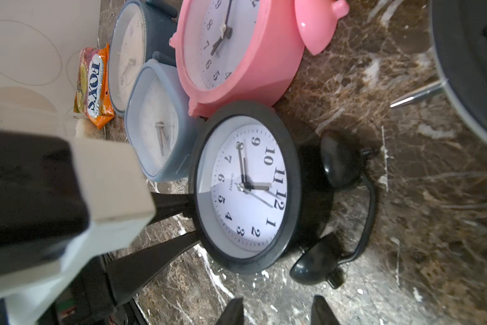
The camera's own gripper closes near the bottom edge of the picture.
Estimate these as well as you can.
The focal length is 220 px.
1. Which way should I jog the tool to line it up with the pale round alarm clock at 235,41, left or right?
The answer is left.
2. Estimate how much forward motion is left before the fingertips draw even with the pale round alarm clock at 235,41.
Still 12.3cm.
